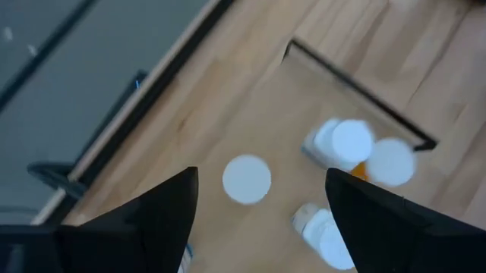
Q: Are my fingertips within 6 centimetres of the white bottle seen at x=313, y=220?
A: No
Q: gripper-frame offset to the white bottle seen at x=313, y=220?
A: 5.4 centimetres to the right; 9.5 centimetres down; 9.3 centimetres forward
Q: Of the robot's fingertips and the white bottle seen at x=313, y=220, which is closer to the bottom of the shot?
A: The white bottle seen at x=313, y=220
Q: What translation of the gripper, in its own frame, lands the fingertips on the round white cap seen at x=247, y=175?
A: 0.8 centimetres to the left; 5.4 centimetres down; 10.5 centimetres forward
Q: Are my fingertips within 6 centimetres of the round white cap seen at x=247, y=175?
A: No
